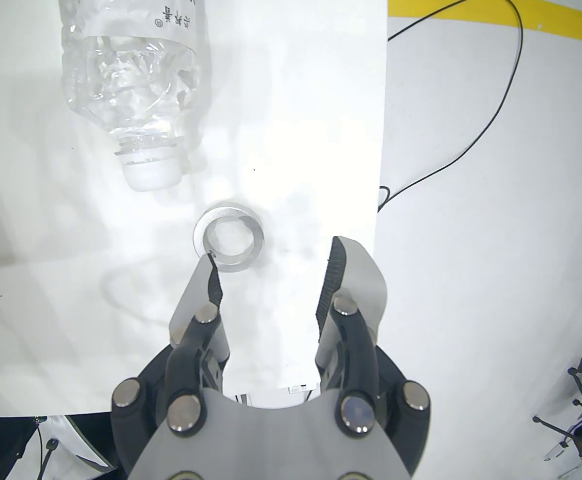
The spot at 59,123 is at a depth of 5.2 inches.
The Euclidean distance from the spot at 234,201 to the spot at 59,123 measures 4.7 inches.
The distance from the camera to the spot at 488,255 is 37.9 inches.
